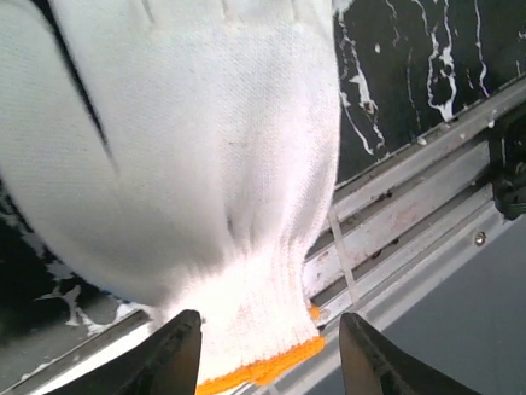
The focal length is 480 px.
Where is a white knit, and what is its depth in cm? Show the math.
Location: (191, 209)
Edges: (1, 175), (334, 175)
Size in pixels = 334 - 1 = 333 px
True size: about 12.4 cm
Distance from the camera = focal length * true size / size in pixels = 480 * 12.4 / 333 = 17.9 cm
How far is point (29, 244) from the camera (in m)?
0.162
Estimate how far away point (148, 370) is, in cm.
9.5
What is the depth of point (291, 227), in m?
0.201
